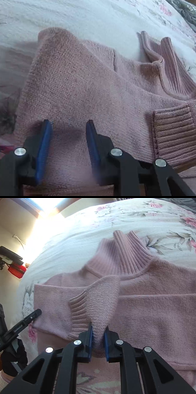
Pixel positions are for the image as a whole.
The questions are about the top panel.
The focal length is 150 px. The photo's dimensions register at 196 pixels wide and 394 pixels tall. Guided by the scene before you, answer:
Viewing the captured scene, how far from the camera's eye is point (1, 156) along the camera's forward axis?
4.08 inches

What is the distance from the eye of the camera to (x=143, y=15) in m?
0.392

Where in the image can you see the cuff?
[181,135]

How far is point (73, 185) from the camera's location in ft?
0.360

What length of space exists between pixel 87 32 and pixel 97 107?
0.412 feet

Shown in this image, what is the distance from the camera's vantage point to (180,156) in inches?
6.43

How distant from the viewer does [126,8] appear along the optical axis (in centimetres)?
34.9

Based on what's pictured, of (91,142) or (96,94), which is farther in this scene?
(96,94)

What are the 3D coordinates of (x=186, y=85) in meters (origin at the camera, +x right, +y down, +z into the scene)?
(0.206, -0.024, 0.298)

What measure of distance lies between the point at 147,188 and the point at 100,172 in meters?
0.032

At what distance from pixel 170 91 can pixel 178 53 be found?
0.169 m

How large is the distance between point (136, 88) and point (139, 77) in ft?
0.120

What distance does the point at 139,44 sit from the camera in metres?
0.293

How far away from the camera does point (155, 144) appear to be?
0.173 meters

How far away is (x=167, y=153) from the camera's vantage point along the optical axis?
0.168 m

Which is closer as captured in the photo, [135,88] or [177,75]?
[135,88]

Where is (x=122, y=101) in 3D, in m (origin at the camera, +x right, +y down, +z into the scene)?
(0.028, 0.004, 0.171)

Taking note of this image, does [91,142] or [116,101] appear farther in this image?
[116,101]
